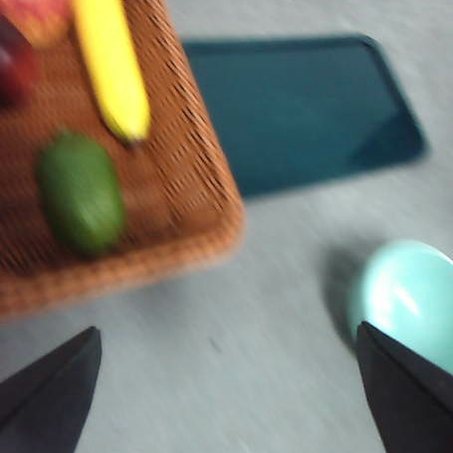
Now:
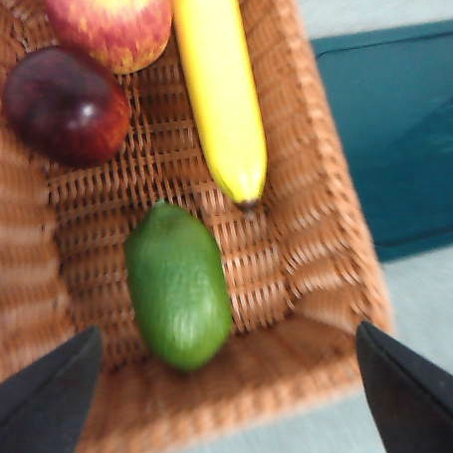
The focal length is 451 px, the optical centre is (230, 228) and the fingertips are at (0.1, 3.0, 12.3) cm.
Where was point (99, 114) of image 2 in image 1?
[14, 59]
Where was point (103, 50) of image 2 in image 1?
[17, 17]
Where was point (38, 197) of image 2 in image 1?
out of view
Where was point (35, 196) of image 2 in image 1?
out of view
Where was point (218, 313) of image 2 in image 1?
[115, 207]
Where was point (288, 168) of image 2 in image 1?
[166, 120]
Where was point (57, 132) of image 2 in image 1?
out of view
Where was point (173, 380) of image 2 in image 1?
[81, 260]
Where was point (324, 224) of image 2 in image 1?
[192, 152]
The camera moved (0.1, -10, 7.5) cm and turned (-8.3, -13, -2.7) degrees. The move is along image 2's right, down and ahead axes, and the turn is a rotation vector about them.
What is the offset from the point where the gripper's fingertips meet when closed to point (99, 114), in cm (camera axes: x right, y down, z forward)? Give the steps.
Same point in image 1: (14, 59)
Lens distortion: small
Corrected for the turn = (14, 59) rotated by (8.3, 13, 2.7) degrees = (129, -11)
Shift in y = -11 − 114 = -125 px
Pixels from centre = -11 − 228 = -239 px
Depth = (focal length × move down − pixels from centre × move ahead) ÷ shift = (451 × (-10) − (-239) × 7.5) ÷ (-125) = (-4510 − (-1792.5)) ÷ (-125) = -2717.5 ÷ (-125) = 21.7 cm
Right of the camera = (x − centre x) × depth ÷ focal length = (99 − 230) × 21.7 ÷ 451 = -6.3 cm
Down from the camera = (y − centre y) × depth ÷ focal length = (114 − 228) × 21.7 ÷ 451 = -5.5 cm
From the fingertips = (right, down, depth) − fingertips = (-6.3, -5.5, 21.7) − (0.1, 3.0, 12.3) = (-6.4, -8.5, 9.4) cm
Between the fingers? no
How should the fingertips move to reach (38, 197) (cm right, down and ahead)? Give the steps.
Same point in image 1: out of view, so can't triangulate
Depth ≈ 25.7 cm
Right of the camera = (x − centre x) × depth ÷ focal length = (38 − 230) × 25.7 ÷ 451 = -10.9 cm
Down from the camera = (y − centre y) × depth ÷ focal length = (197 − 228) × 25.7 ÷ 451 = -1.8 cm
From the fingertips = (right, down, depth) − fingertips = (-10.9, -1.8, 25.7) − (0.1, 3.0, 12.3) = (-11.0, -4.8, 13.4) cm
Between the fingers? no
